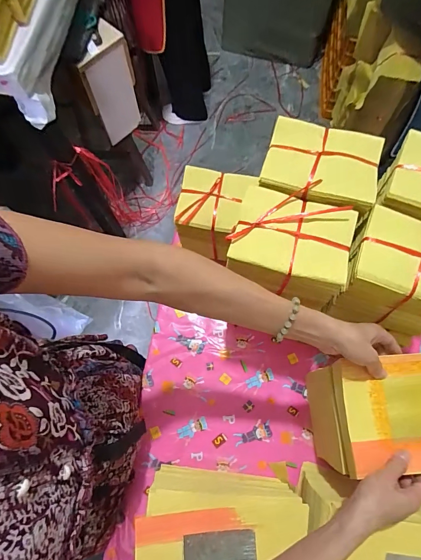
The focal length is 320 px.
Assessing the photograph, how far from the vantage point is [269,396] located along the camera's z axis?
60.8cm

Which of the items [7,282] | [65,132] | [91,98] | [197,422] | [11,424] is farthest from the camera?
[65,132]

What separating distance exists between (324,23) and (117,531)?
7.360ft

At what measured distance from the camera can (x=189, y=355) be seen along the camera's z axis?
0.65 m

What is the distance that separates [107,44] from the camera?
1166mm

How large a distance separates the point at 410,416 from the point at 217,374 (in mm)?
353

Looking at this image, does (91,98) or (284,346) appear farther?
(91,98)

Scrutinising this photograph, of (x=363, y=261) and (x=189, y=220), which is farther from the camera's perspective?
(x=189, y=220)

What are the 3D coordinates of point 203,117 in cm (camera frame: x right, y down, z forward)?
(-1.7, -81.4, 185.1)

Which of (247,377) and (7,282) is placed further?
(247,377)

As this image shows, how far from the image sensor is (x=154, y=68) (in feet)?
5.66

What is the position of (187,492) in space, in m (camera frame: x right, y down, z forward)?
(-0.033, 0.324, 0.435)

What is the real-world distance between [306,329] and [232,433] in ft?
1.06

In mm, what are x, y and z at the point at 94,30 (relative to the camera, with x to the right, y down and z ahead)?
(-344, -742, 1170)

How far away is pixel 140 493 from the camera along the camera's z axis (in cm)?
54.1

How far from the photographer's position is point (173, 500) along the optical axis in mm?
425

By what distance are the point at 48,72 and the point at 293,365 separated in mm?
955

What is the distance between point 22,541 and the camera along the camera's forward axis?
0.698 feet

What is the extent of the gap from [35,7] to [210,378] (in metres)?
0.97

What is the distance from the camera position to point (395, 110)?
45.51 inches

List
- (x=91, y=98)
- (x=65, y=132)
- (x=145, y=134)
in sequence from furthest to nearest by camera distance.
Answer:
(x=145, y=134)
(x=65, y=132)
(x=91, y=98)

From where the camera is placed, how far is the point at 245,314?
373mm

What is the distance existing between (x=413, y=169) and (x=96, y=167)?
1049mm
